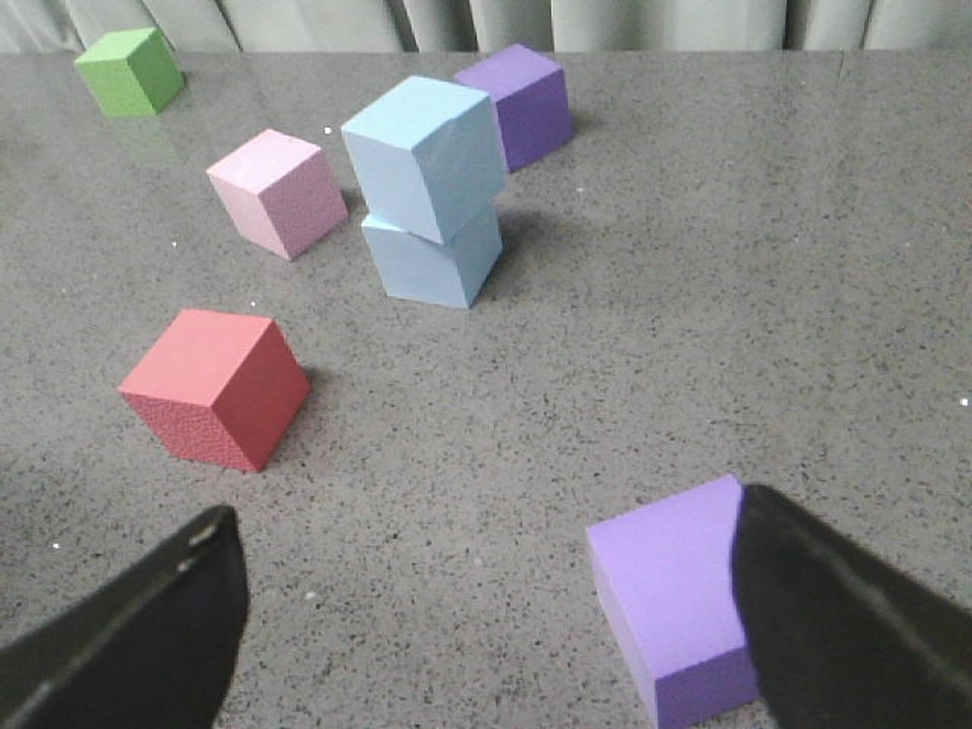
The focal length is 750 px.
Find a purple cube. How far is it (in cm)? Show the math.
Location: (524, 84)
Edges: (497, 54), (552, 149)
Size in the image = √((552 − 497)² + (149 − 54)²) = 110 px
Physical size ≈ 8.0 cm
Distance = focal length × physical size ÷ size in the image = 750 × 8.0 ÷ 110 = 54.5 cm
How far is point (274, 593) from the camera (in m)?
0.359
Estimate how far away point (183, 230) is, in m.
0.593
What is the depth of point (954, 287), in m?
0.407
